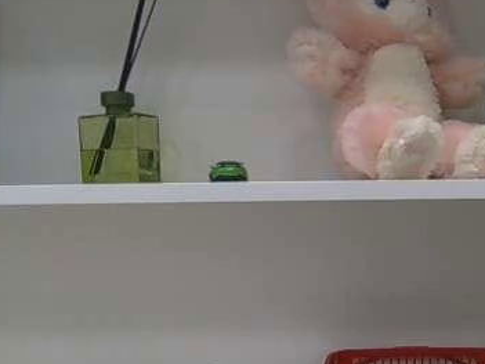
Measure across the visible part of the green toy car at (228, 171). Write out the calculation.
Real size ≈ 3.8 cm
Endpoints: (210, 171), (246, 171)
Size in the image = 246 − 210 = 36 px
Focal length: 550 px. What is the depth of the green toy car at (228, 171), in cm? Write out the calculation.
Distance = focal length × real size ÷ size in the image = 550 × 3.8 ÷ 36 = 58.1 cm
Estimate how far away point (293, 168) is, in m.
0.746
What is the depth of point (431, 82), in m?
0.621
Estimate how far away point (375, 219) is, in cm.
75.2
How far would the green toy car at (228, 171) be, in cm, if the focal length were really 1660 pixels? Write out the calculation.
Distance = focal length × real size ÷ size in the image = 1660 × 3.8 ÷ 36 = 175.2 cm
